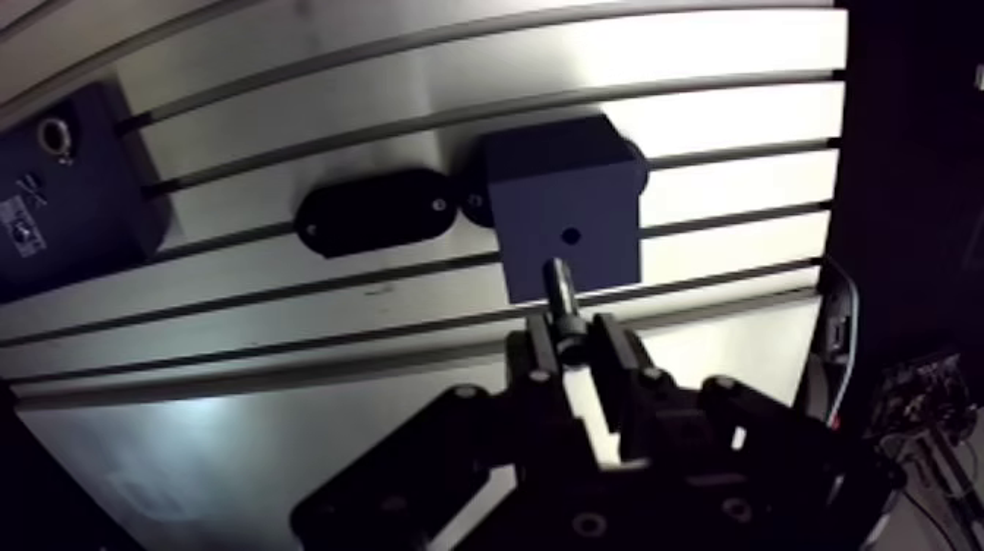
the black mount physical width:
45 mm.
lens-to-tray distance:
320 mm.
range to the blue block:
269 mm.
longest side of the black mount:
104 mm.
